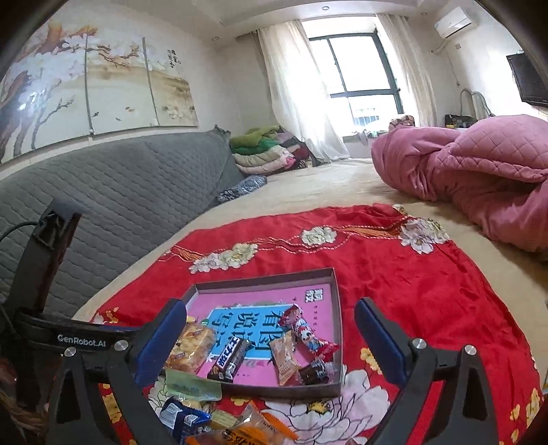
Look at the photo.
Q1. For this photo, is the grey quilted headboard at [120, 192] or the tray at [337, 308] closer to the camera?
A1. tray

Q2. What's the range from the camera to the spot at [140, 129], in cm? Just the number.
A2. 105.9

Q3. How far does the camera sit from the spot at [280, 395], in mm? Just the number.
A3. 184

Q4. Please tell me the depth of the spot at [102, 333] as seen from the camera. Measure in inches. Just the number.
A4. 3.8

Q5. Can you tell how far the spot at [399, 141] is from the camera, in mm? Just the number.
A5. 566

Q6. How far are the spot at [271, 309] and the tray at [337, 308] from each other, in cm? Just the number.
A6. 11.9

